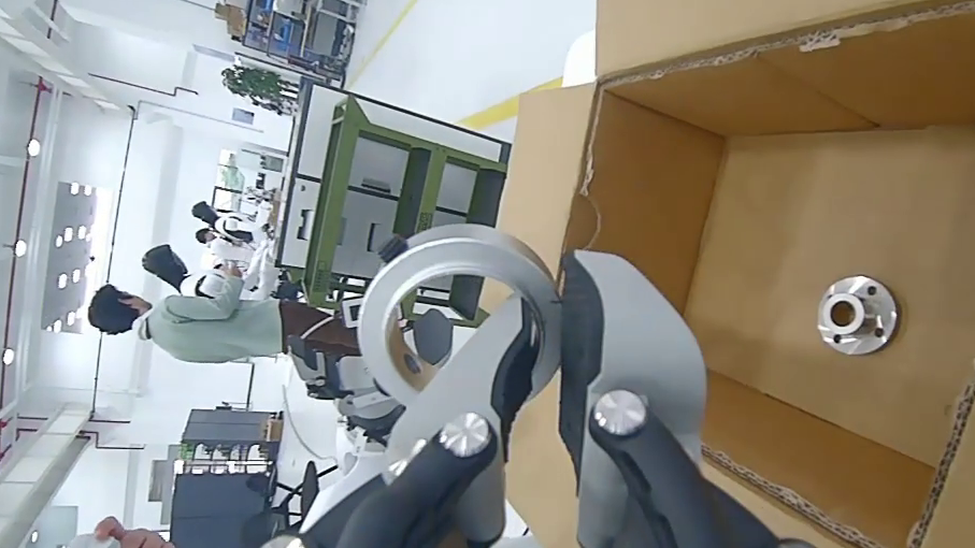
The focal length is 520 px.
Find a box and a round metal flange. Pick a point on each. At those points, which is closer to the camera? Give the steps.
Box: pixel (905, 87), depth: about 28.2 cm
Round metal flange: pixel (858, 312), depth: about 34.6 cm
Depths: 28.2 < 34.6
Closer to the camera: box
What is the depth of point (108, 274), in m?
5.865
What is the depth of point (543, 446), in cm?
41.1
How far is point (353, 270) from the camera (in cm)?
196.4
